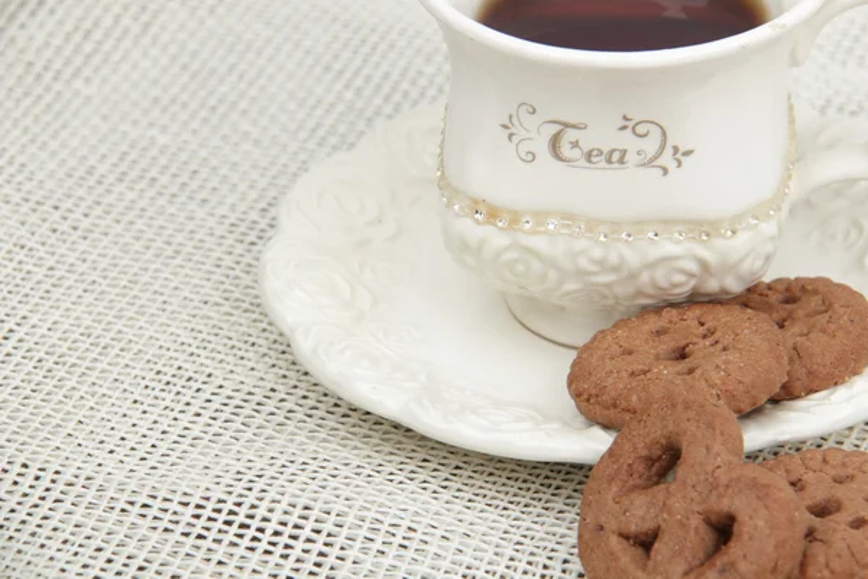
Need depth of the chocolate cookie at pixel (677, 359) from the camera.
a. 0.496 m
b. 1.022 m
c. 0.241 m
a.
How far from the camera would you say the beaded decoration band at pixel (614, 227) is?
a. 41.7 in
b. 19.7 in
b.
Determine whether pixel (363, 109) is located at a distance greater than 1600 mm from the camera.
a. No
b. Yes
a.
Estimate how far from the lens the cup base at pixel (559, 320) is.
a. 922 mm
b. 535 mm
b.
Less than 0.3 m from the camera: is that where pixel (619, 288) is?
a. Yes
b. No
b.
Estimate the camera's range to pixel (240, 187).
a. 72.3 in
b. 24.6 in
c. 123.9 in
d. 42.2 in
b.
